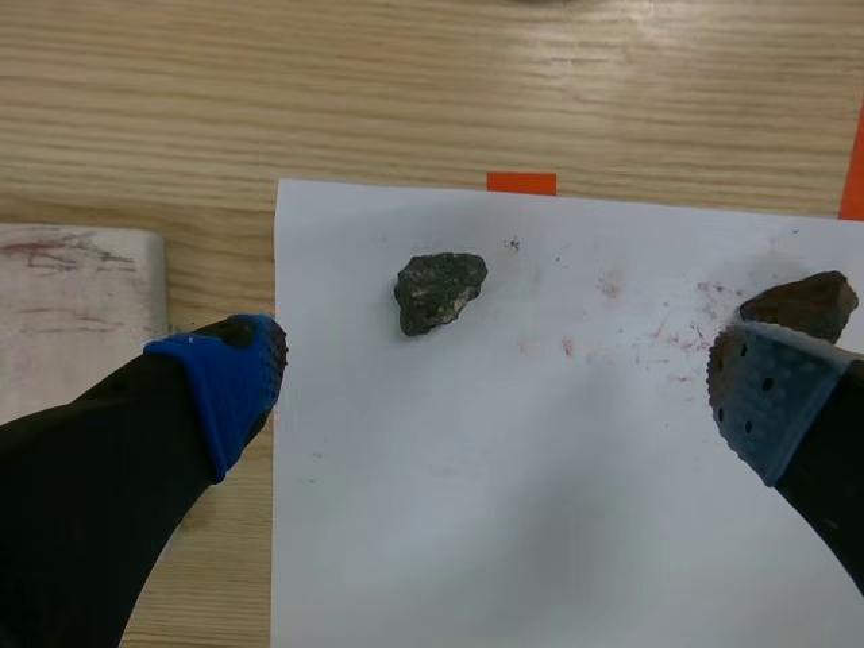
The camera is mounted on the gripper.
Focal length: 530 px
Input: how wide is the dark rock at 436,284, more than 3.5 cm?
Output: no
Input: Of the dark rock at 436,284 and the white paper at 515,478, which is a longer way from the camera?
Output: The white paper, I'd say.
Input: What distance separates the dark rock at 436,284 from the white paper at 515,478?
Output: About 7.3 cm.
